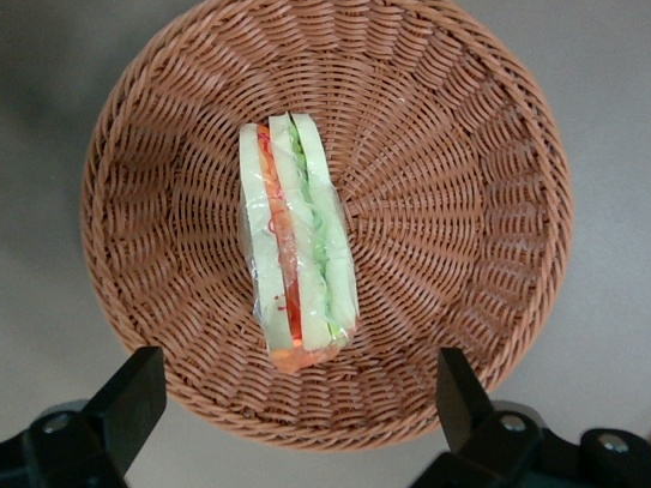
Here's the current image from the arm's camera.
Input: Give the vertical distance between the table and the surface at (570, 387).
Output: 0.000 m
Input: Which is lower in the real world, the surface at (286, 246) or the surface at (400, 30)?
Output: the surface at (400, 30)
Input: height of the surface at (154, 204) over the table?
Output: 0.021 m
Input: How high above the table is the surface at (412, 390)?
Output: 0.041 m
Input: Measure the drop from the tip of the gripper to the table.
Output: 0.173 m
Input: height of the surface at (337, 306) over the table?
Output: 0.117 m
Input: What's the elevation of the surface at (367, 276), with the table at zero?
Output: 0.018 m
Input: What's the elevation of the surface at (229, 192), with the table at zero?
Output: 0.016 m
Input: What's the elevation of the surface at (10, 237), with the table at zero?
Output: 0.000 m
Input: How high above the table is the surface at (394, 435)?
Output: 0.055 m
